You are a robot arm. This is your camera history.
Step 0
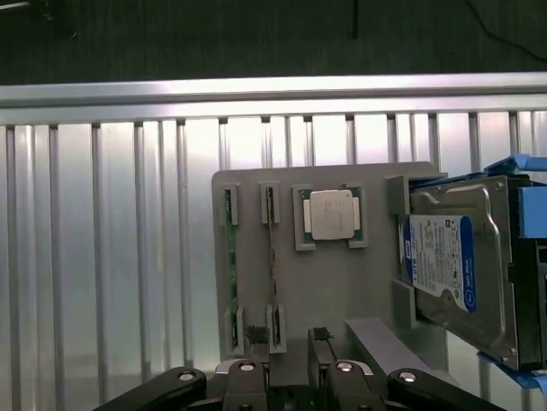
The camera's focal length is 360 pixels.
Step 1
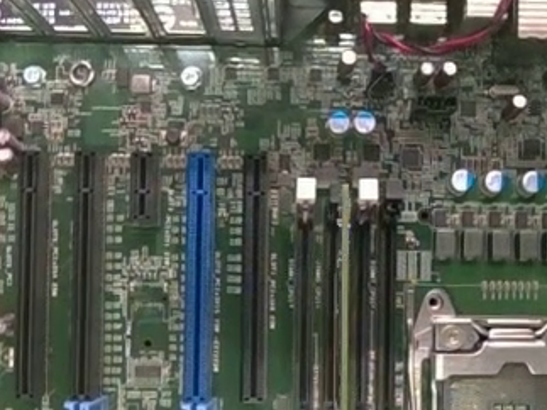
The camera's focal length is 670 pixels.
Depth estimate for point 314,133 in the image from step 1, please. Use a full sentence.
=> Point 314,133 in the image from step 1 appears at a camera distance of 0.260 meters.
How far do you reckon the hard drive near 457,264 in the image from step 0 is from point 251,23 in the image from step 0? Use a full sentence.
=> The actual distance between the hard drive near 457,264 in the image from step 0 and point 251,23 in the image from step 0 is close to 1.182 meters.
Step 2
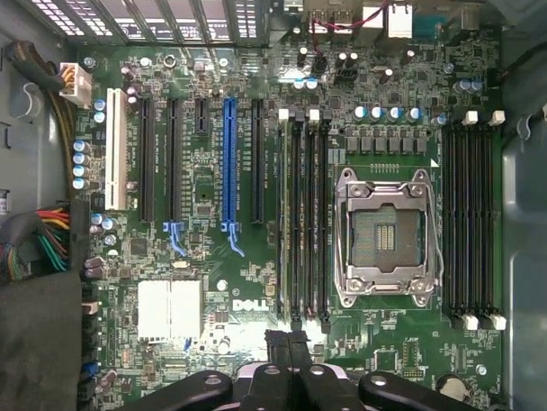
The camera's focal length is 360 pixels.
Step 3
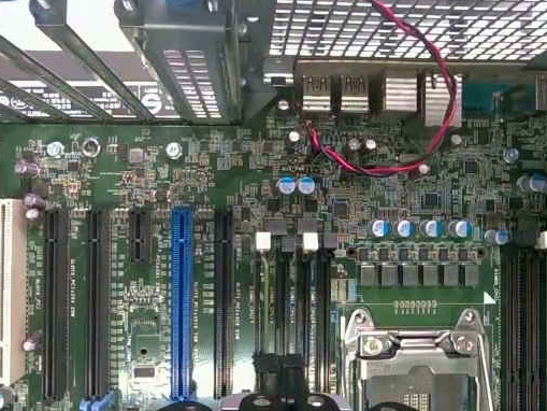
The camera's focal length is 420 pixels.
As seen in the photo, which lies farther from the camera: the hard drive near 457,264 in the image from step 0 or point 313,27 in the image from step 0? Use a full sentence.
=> Of the pair the hard drive near 457,264 in the image from step 0 and point 313,27 in the image from step 0, the one farther out is point 313,27 in the image from step 0.
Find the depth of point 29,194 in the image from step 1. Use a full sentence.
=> In camera coordinates, point 29,194 in the image from step 1 has a depth of 0.255 meters.
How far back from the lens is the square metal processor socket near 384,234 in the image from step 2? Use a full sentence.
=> The range from the camera to the square metal processor socket near 384,234 in the image from step 2 is 0.269 meters.
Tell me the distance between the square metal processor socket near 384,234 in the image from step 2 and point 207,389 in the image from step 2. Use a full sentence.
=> A straight line from the square metal processor socket near 384,234 in the image from step 2 to point 207,389 in the image from step 2 would be 0.204 meters long.
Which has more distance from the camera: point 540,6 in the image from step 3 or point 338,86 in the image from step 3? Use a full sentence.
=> Of point 338,86 in the image from step 3 and point 540,6 in the image from step 3, the more distant from the viewpoint is point 338,86 in the image from step 3.
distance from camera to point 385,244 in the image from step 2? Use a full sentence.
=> The depth of point 385,244 in the image from step 2 is 0.269 meters.
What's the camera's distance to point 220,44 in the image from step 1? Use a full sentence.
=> The depth of point 220,44 in the image from step 1 is 0.265 meters.
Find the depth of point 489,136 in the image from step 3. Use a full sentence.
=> The distance from the camera to point 489,136 in the image from step 3 is 0.225 meters.
